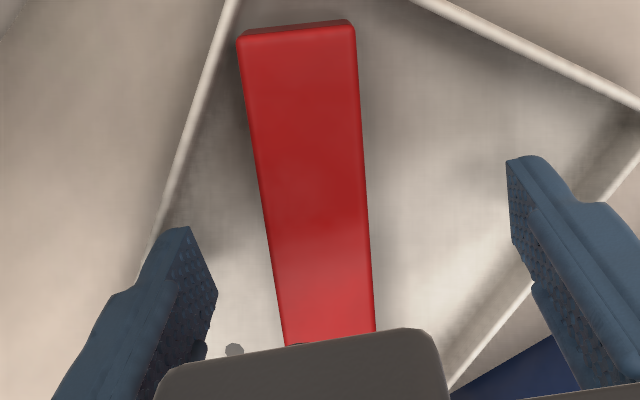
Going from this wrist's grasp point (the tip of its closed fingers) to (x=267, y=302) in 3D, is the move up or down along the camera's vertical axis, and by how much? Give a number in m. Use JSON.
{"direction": "down", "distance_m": 0.029}

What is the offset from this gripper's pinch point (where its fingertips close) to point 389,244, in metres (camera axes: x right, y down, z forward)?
(0.015, 0.006, 0.020)

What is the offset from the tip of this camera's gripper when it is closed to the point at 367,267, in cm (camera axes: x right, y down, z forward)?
(0.5, 1.0, -0.6)

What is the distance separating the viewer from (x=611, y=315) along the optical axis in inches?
3.51

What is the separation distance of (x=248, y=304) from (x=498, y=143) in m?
0.106

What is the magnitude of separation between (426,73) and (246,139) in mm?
58

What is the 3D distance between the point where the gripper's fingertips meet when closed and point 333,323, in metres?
0.030

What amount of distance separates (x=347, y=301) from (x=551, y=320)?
59 millimetres

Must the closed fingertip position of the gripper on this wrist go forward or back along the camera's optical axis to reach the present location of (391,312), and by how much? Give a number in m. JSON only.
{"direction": "forward", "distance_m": 0.036}

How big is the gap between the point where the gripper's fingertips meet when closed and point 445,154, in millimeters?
39

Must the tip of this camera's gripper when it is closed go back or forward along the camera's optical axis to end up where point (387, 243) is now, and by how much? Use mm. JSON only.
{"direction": "forward", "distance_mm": 20}

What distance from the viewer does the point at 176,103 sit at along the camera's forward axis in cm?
15.8

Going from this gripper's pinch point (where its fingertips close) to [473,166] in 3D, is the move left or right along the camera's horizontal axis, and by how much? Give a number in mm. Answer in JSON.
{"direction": "right", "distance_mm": 40}

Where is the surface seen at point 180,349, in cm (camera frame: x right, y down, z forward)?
(-3.7, 3.9, 13.5)

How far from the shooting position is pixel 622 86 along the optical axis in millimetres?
152

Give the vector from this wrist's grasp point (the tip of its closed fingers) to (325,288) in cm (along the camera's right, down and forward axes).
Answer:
(-0.8, 1.7, -0.3)

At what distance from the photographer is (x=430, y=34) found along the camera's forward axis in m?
0.143

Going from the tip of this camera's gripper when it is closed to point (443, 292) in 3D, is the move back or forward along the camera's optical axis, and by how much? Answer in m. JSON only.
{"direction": "forward", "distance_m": 0.030}

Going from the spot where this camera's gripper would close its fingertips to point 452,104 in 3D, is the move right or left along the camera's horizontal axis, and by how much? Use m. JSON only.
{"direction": "right", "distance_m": 0.030}

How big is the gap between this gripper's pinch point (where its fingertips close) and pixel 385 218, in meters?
0.020
